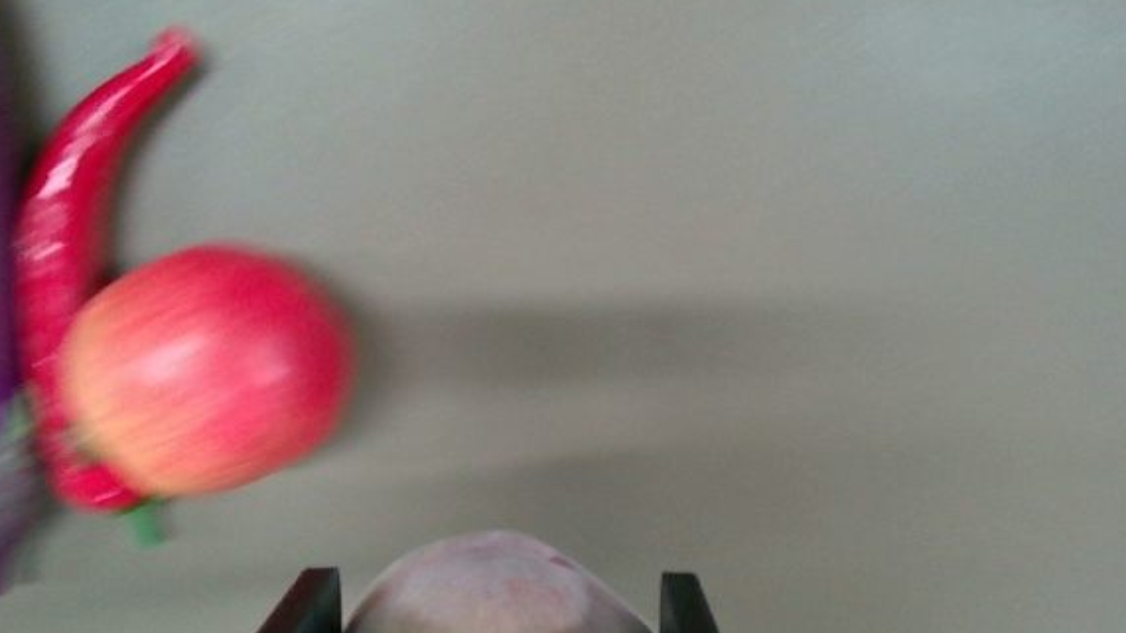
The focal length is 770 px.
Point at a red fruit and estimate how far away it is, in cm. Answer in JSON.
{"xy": [206, 369], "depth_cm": 20.8}
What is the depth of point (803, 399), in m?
0.321
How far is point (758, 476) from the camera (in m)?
0.325
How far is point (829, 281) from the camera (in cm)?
31.2
